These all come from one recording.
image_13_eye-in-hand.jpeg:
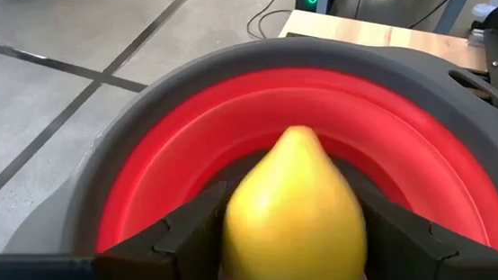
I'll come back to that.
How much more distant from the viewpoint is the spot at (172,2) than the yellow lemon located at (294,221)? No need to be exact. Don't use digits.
Two thousand two hundred eighteen millimetres.
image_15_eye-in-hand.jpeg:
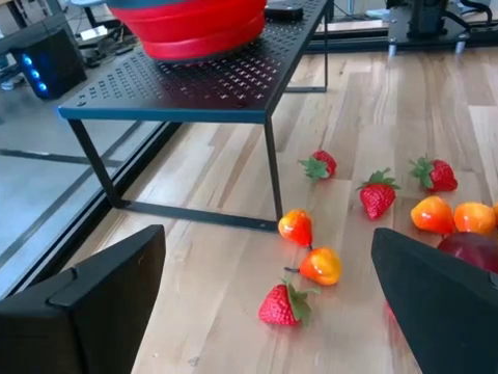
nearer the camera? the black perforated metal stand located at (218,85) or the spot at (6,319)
The spot at (6,319).
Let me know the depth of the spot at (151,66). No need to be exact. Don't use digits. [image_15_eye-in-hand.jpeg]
Three hundred seventy-six millimetres.
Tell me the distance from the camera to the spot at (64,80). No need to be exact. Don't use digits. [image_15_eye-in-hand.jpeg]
Three thousand one hundred eleven millimetres.
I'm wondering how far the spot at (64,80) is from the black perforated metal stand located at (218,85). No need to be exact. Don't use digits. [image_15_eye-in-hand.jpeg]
Three thousand four hundred six millimetres.
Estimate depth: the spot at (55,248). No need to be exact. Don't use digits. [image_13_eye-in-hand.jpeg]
One hundred seven millimetres.
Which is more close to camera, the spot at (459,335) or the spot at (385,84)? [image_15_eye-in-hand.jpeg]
The spot at (459,335).
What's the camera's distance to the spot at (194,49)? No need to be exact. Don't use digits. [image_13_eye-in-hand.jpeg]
One thousand nine hundred nine millimetres.
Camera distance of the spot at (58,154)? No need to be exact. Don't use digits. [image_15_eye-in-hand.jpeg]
Two thousand two hundred thirty millimetres.
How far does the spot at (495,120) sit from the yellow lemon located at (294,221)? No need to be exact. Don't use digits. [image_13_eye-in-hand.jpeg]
One hundred twenty-four millimetres.
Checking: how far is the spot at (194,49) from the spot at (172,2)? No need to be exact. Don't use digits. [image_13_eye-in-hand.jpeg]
Six hundred fifty-three millimetres.
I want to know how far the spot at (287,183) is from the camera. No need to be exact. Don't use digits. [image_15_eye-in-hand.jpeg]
Three hundred ninety-seven millimetres.
